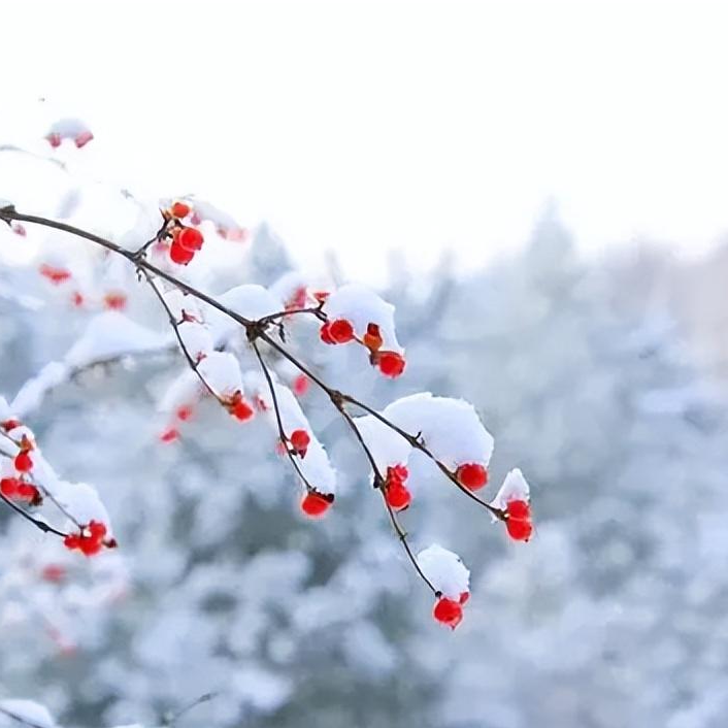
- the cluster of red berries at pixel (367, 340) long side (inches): 0.9
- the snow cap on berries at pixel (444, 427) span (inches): 1.1
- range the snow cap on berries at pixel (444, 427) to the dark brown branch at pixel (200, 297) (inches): 2.8
